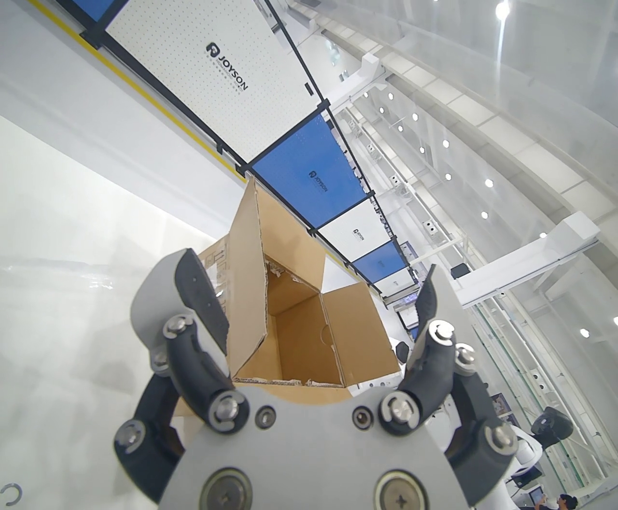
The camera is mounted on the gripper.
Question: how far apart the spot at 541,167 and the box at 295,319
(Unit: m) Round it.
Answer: 6.4 metres.

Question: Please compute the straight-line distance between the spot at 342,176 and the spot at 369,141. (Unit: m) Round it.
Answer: 5.8 metres.

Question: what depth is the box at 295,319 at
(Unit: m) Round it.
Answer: 0.6 metres.

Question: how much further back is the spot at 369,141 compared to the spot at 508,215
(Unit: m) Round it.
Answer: 2.2 metres.

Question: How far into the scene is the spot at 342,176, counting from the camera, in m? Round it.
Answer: 2.8 metres.

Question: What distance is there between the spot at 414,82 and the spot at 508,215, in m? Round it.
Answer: 4.4 metres.

